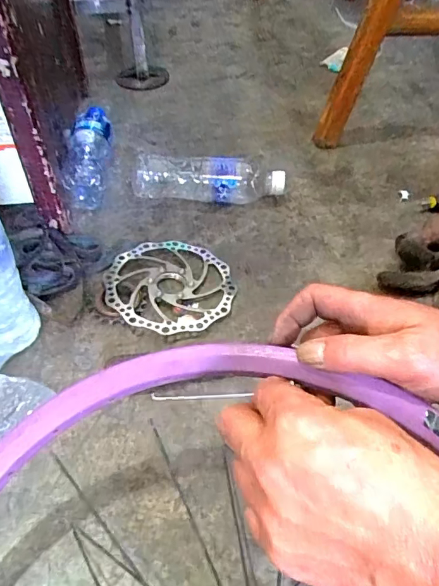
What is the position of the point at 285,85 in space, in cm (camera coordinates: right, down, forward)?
(13.5, -42.3, 94.5)

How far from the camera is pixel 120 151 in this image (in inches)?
29.20

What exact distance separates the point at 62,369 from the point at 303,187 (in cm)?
44.0

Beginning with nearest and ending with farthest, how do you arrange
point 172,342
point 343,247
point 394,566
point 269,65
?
1. point 394,566
2. point 172,342
3. point 343,247
4. point 269,65

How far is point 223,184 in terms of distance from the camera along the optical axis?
65.0cm

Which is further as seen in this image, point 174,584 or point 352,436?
point 174,584

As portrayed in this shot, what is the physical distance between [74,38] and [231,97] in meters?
0.30

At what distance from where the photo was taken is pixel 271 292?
0.56 m

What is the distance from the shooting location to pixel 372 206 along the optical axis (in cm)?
68.1

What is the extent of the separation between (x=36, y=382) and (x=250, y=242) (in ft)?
1.03

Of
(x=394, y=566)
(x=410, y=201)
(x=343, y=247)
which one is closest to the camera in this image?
(x=394, y=566)

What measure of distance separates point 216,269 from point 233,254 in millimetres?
35

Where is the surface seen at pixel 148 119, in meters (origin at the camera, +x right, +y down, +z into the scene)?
(-0.125, -0.307, 0.823)

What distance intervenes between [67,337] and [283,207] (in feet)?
1.16

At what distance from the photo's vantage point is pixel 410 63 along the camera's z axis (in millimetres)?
1053

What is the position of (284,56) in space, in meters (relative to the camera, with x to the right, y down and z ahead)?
(0.146, -0.535, 1.048)

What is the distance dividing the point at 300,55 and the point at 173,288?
76.4 cm

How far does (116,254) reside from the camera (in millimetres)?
593

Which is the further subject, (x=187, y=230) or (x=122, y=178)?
(x=122, y=178)

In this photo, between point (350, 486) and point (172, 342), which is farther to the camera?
point (172, 342)

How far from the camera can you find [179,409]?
0.45 meters

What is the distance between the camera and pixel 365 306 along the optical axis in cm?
28.6

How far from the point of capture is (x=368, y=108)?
0.88 metres
